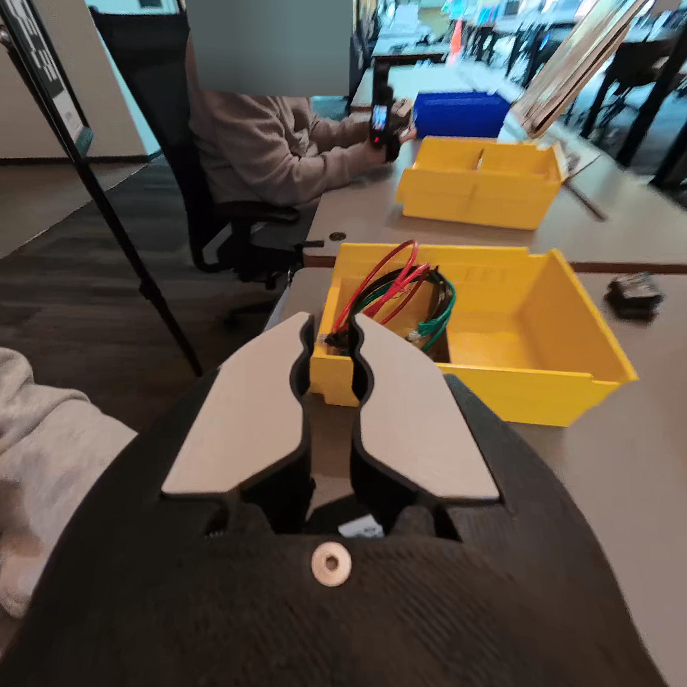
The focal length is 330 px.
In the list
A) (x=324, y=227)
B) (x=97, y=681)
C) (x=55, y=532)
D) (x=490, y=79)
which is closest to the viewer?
(x=97, y=681)

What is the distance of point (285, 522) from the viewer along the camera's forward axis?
0.931ft

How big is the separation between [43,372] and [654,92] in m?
2.474

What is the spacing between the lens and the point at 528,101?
2.901 feet

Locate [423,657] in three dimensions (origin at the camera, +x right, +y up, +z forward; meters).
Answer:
(0.010, -0.040, 0.043)

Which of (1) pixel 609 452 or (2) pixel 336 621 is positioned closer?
(2) pixel 336 621

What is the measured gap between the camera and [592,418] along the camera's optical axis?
0.374 meters

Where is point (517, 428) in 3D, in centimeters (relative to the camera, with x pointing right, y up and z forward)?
(18.9, -9.1, 37.0)

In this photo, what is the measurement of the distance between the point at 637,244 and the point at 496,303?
1.162 feet

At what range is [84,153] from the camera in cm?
55.2

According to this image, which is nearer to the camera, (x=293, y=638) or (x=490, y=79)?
(x=293, y=638)

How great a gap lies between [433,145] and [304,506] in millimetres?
808

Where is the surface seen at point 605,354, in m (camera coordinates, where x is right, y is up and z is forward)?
(0.247, -0.009, 0.320)

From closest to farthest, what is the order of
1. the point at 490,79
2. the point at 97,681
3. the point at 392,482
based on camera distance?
the point at 97,681, the point at 392,482, the point at 490,79

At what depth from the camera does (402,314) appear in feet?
1.630

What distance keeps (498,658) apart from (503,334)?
18.60 inches

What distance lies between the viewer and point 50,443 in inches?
10.36

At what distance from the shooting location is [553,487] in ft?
0.226

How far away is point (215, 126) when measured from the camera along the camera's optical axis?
2.409 feet

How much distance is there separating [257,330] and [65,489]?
51.23 inches

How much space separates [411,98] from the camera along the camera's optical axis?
1546 mm

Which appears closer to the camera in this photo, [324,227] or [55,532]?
[55,532]

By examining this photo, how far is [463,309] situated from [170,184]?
10.693 ft
